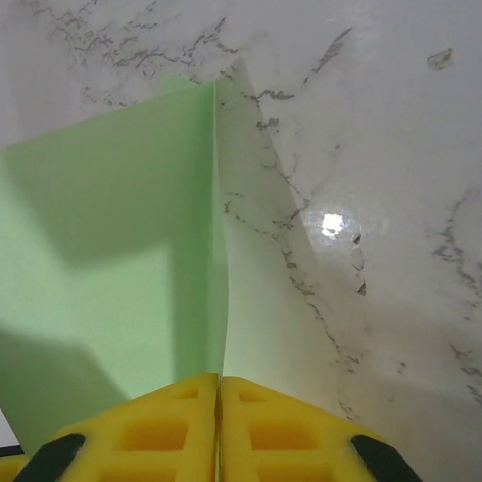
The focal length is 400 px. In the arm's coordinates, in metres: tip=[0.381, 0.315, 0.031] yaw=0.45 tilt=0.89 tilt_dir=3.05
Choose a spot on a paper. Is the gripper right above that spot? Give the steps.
Paper: at (68, 244)
Where the gripper would land: (263, 379)
Error right in the image ≈ -0.051 m
Error up in the image ≈ 0.035 m
Image right, in the arm's axes = (cos(yaw), sin(yaw)) = (cos(0.45), sin(0.45)) = (0.900, 0.435)
Image up, in the arm's axes = (-sin(yaw), cos(yaw)) = (-0.435, 0.900)
Move = error right × image right + error up × image up = -0.051 × (0.900, 0.435) + 0.035 × (-0.435, 0.900) = (-0.061, 0.009) m
Goal = tip + move = (0.381, 0.315) + (-0.061, 0.009) = (0.320, 0.324) m
Length of the move = √((-0.061)² + 0.009²) = 0.062 m
Lined up (within 0.02 m)? 0.062 ≥ 0.02, so no
